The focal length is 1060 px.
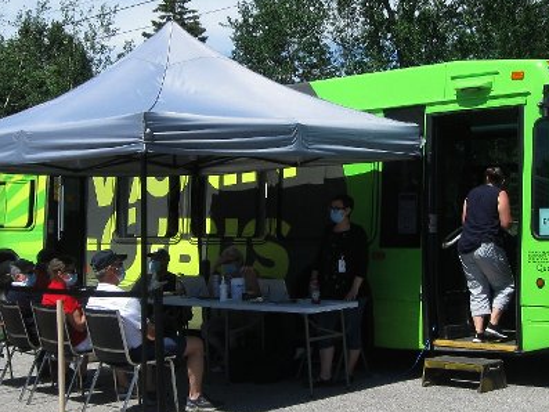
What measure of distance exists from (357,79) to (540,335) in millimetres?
3406

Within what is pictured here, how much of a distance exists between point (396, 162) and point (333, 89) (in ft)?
4.14

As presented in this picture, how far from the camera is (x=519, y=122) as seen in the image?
30.9 feet

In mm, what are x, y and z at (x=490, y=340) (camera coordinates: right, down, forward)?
(2010, 1257, 9805)

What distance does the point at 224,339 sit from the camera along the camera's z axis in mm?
10744

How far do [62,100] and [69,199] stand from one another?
5.38 metres

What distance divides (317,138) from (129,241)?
4957 millimetres

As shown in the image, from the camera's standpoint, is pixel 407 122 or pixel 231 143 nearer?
pixel 231 143

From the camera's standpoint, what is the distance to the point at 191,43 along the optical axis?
9.71 meters

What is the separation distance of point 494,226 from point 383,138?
53.4 inches

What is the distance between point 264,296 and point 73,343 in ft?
6.22

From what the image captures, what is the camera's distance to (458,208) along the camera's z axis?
1081 cm

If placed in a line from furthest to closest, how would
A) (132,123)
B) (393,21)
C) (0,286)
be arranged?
(393,21) → (0,286) → (132,123)

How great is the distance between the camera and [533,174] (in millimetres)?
9247

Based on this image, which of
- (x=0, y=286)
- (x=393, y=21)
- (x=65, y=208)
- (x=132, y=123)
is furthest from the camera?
(x=393, y=21)

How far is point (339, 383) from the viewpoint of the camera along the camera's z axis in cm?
1007

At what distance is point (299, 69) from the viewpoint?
37101 millimetres

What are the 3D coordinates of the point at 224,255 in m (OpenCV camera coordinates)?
(-0.51, 0.50, 10.87)

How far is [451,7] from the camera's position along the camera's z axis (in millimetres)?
34305

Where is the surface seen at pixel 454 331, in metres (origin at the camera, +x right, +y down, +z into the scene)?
(1.76, 1.22, 10.31)

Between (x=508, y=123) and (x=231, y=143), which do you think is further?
(x=508, y=123)

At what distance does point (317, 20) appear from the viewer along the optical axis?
117 ft

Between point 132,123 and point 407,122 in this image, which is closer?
point 132,123
